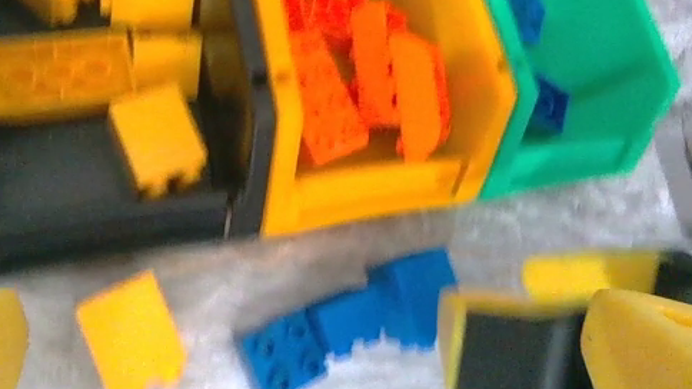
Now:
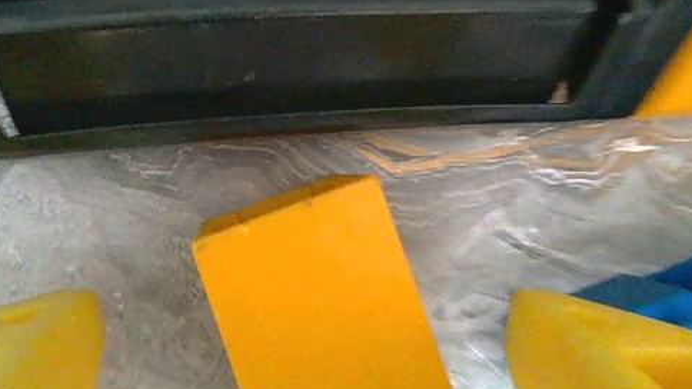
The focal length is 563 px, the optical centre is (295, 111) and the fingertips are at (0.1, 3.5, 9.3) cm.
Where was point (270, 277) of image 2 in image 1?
[107, 323]
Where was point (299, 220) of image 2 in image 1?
[119, 297]
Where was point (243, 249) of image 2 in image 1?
[95, 312]
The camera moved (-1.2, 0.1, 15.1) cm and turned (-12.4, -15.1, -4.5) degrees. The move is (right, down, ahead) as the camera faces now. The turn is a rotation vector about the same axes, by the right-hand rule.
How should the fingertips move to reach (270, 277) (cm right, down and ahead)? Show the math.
Same point in image 1: (107, 323)
Lens distortion: small
With the camera's turn undone = (107, 323) rotated by (12.4, 15.1, 4.5) degrees = (258, 177)
Parallax in y = 177 - 277 = -100 px
Pixels from centre = 177 - 111 = 66 px
Depth = (focal length * move down - pixels from centre * move ahead) / parallax = (563 * 0.1 - 66 * 15.1) / (-100) = (56.3 - 996.6) / (-100) = -940.3 / (-100) = 9.4 cm
Right of the camera = (x - centre x) * depth / focal length = (270 - 295) * 9.4 / 563 = -0.4 cm
Down from the camera = (y - centre y) * depth / focal length = (277 - 111) * 9.4 / 563 = 2.8 cm
From the fingertips = (right, down, depth) - fingertips = (-0.4, 2.8, 9.4) - (0.1, 3.5, 9.3) = (-0.5, -0.7, 0.1) cm
Between the fingers? yes
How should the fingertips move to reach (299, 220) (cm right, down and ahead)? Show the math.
Same point in image 1: (119, 297)
Lens distortion: small
With the camera's turn undone = (119, 297) rotated by (12.4, 15.1, 4.5) degrees = (269, 156)
Parallax in y = 156 - 220 = -64 px
Pixels from centre = 156 - 111 = 45 px
Depth = (focal length * move down - pixels from centre * move ahead) / parallax = (563 * 0.1 - 45 * 15.1) / (-64) = (56.3 - 679.5) / (-64) = -623.2 / (-64) = 9.7 cm
Right of the camera = (x - centre x) * depth / focal length = (299 - 295) * 9.7 / 563 = 0.1 cm
Down from the camera = (y - centre y) * depth / focal length = (220 - 111) * 9.7 / 563 = 1.9 cm
From the fingertips = (right, down, depth) - fingertips = (0.1, 1.9, 9.7) - (0.1, 3.5, 9.3) = (0.0, -1.6, 0.4) cm
Between the fingers? maybe
